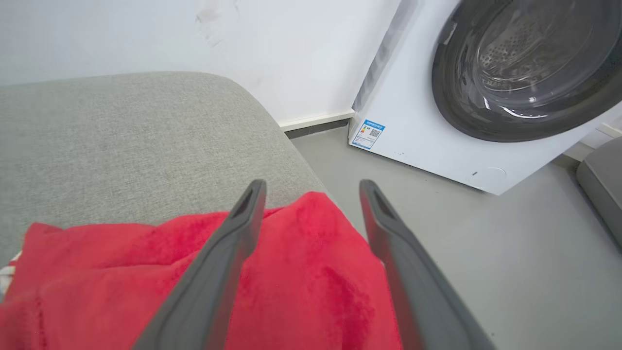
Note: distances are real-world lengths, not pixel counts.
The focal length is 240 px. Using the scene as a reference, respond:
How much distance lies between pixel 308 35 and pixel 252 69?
0.15 meters

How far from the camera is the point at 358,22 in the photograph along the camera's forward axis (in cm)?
58.2

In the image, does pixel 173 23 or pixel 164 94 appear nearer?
pixel 164 94

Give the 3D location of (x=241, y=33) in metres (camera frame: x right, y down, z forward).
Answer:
(-0.134, -0.268, 0.458)

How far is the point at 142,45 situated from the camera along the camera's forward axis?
15.23 inches

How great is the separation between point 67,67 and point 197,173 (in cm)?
35.1

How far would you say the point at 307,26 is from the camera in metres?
0.52

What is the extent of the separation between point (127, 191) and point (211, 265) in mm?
159

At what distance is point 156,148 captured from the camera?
0.21m

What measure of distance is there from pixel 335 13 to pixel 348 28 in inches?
2.40

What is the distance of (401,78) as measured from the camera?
2.217 feet

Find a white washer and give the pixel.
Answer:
(427, 146)

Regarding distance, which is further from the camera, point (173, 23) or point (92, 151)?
point (173, 23)

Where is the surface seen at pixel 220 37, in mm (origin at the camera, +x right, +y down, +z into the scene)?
(-168, -253, 443)

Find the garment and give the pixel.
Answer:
(311, 272)

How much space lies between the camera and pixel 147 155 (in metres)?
0.21

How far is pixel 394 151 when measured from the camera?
831mm

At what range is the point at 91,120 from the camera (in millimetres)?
216

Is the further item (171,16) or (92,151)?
(171,16)
